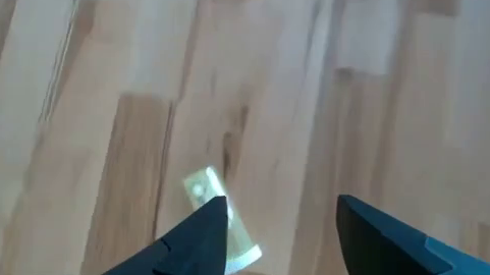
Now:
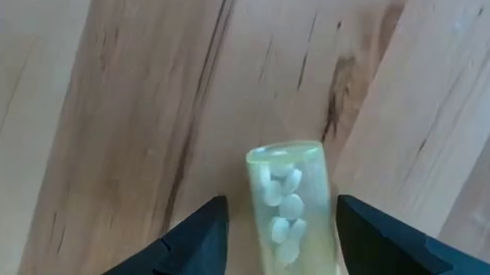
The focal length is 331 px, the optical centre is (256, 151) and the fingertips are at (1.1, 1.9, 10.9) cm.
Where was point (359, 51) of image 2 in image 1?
[232, 129]
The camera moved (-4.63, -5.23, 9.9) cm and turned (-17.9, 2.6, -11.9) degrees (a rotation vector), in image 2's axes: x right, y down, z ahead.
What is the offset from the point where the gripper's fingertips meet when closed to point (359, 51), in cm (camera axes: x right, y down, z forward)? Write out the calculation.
Match in image 1: (232, 129)
Lens distortion: small
With the camera's turn undone = (232, 129) rotated by (17.9, -2.6, 11.9) degrees = (231, 13)
Parallax in x = 231 - 359 = -128 px
Pixels from centre = 231 - 256 = -25 px
Depth = (focal length · move right - pixels from centre · move ahead) / parallax = (331 · (-4.63) - (-25) · 9.9) / (-128) = (-1532.53 - (-247.5)) / (-128) = -1285.03 / (-128) = 10.0 cm
Right of the camera = (x - centre x) · depth / focal length = (359 - 256) · 10.0 / 331 = 3.1 cm
Down from the camera = (y - centre y) · depth / focal length = (51 - 151) · 10.0 / 331 = -3.0 cm
Offset = (right, down, depth) - fingertips = (3.1, -3.0, 10.0) - (1.1, 1.9, 10.9) = (2.0, -4.9, -0.9) cm
Between the fingers? no
